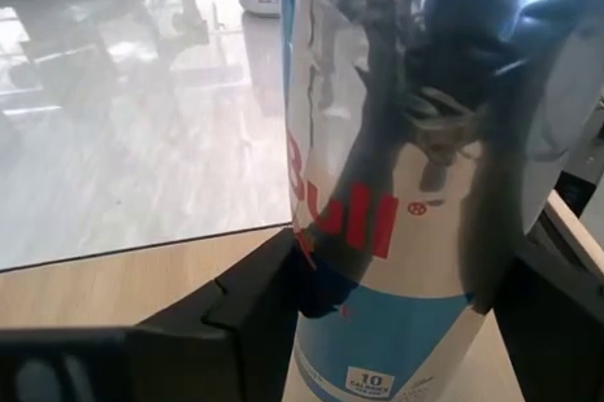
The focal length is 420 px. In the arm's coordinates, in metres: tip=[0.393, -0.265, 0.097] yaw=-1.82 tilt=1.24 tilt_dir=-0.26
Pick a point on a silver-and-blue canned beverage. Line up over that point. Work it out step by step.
Silver-and-blue canned beverage: pixel (377, 200)
Spot straight below the gripper: (369, 398)
Gap right in the picture ~ -0.009 m
Gap up in the picture ~ -0.022 m, after correcting for the viewing angle (in raw pixels, the point is above the landing spot)
Picture right, in the arm's axes = (cos(yaw), sin(yaw)) = (cos(-1.82), sin(-1.82)) = (-0.247, -0.969)
Picture up, in the arm's axes = (-sin(yaw), cos(yaw)) = (0.969, -0.247)
Move = gap right * picture right + gap up * picture up = -0.009 * (-0.247, -0.969) + (-0.022) * (0.969, -0.247) = (-0.019, 0.014) m
New position = tip + move = (0.393, -0.265) + (-0.019, 0.014) = (0.374, -0.251) m
Length of the move = sqrt((-0.019)**2 + 0.014**2) = 0.024 m
Lined up before moving (within 0.02 m)? 0.024 >= 0.02, so no
